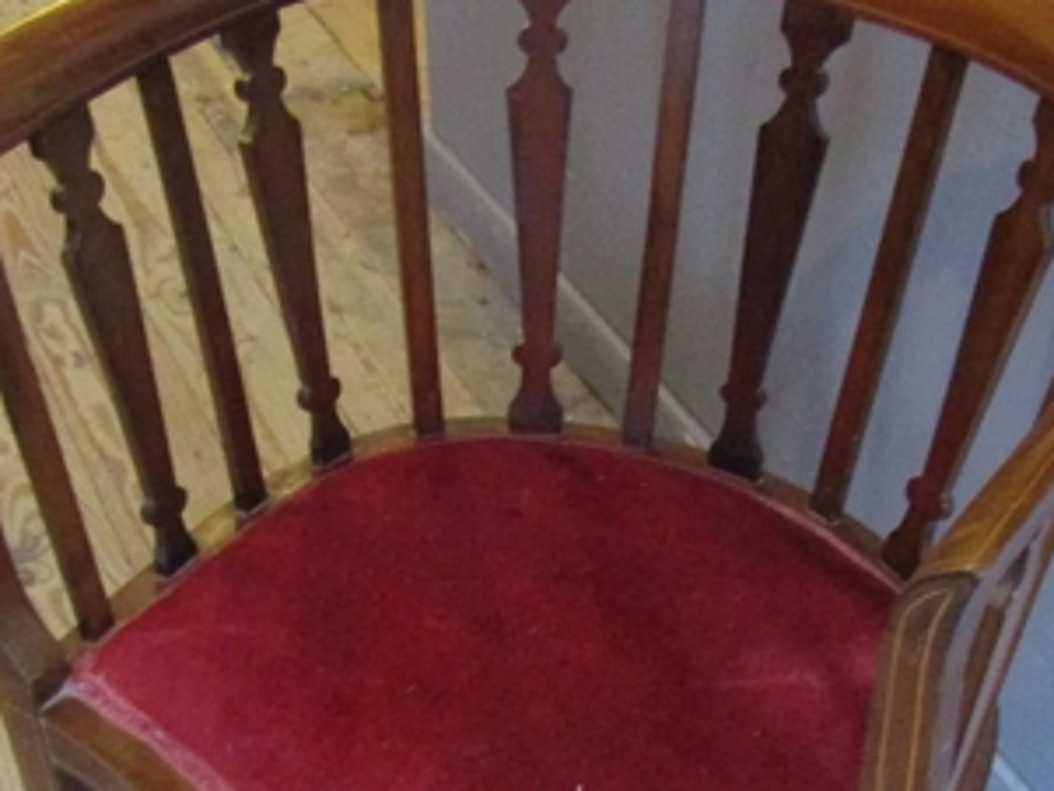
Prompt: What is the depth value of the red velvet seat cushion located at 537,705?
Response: Around 120.3 centimeters

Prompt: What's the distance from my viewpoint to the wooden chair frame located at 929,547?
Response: Around 122.6 centimeters

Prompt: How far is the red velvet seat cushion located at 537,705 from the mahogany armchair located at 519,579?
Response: Around 9.1 centimeters

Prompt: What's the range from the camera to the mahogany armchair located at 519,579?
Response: Around 126.5 centimeters

